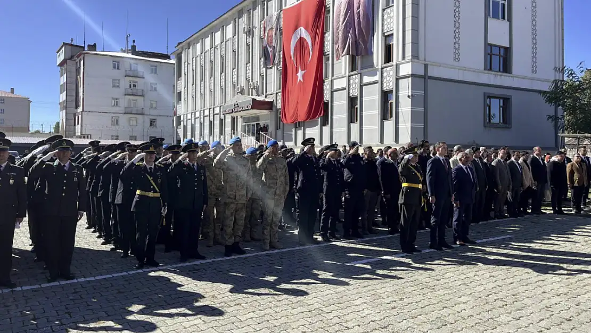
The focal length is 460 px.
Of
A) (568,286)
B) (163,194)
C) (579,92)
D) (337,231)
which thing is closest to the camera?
(568,286)

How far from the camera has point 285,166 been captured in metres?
9.05

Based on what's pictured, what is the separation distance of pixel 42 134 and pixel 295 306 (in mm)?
53089

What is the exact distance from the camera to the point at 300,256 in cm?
822

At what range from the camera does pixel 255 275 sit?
272 inches

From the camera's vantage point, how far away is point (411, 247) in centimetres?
849

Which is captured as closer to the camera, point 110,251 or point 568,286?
point 568,286

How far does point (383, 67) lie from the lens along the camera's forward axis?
23.0 metres

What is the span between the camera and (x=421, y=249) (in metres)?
8.80

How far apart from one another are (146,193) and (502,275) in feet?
18.4

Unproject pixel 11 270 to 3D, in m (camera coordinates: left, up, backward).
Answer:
(4.43, -1.62, -7.23)

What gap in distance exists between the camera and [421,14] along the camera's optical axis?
21.5 m

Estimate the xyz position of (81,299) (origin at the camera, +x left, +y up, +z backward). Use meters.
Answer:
(2.67, -1.66, -5.78)

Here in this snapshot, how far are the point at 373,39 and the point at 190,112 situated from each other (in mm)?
26759

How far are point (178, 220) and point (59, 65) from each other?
7350 centimetres

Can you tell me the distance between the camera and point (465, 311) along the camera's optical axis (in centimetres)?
534

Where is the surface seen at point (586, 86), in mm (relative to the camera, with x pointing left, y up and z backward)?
(-12647, 3494, -20109)

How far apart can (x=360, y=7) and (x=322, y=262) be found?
748 inches

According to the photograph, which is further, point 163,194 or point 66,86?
point 66,86

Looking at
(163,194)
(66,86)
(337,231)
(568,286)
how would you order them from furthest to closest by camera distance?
1. (66,86)
2. (337,231)
3. (163,194)
4. (568,286)

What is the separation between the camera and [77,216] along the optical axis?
688 cm

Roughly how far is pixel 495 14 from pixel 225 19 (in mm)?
22402

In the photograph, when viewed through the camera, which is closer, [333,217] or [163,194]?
[163,194]
